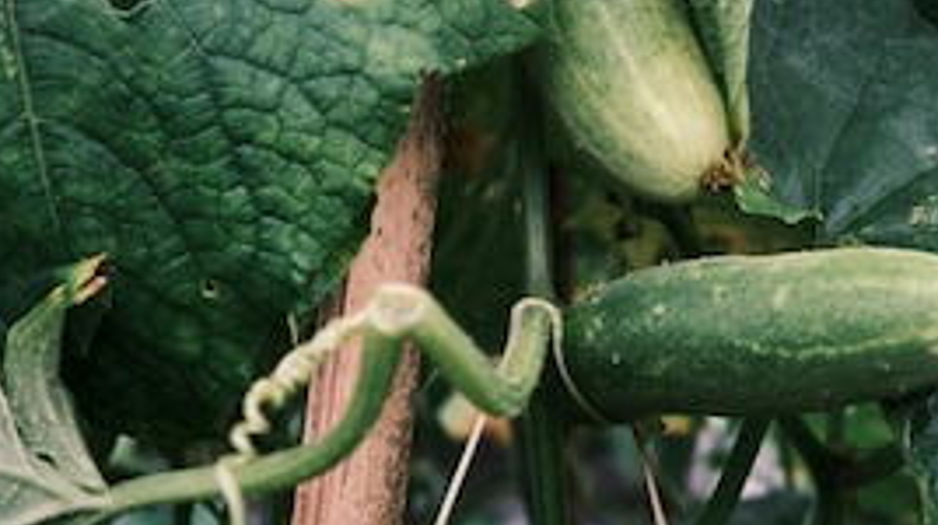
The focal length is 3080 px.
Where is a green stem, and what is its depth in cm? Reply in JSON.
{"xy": [369, 390], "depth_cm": 76.0}
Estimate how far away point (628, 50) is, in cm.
88.6
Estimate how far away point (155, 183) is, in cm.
84.8
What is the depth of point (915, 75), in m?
1.00
